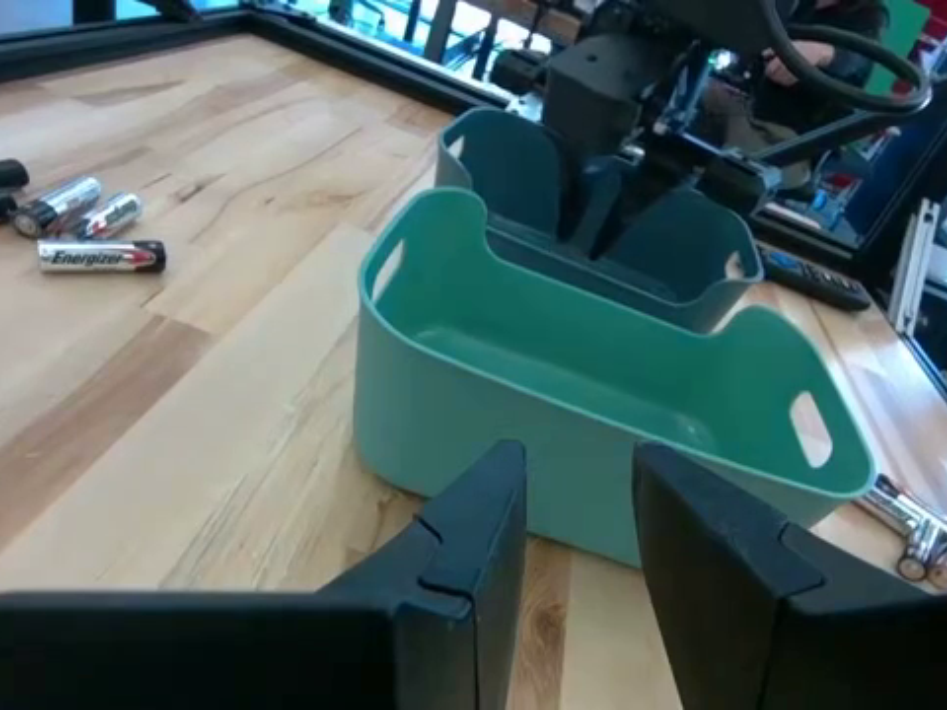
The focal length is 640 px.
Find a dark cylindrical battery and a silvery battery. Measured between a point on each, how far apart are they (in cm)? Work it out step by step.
Dark cylindrical battery: pixel (139, 257), depth ≈ 30.2 cm
Silvery battery: pixel (60, 206), depth ≈ 31.1 cm
Difference in the image plane ≈ 5.2 cm
Depth difference = 31.1 - 30.2 = 0.9 cm
Total distance = √(difference in the image plane² + depth difference²) = √(5.2² + 0.9²) = 5.3 cm
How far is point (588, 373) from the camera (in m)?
0.39
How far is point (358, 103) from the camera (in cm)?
63.0
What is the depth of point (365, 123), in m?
0.60
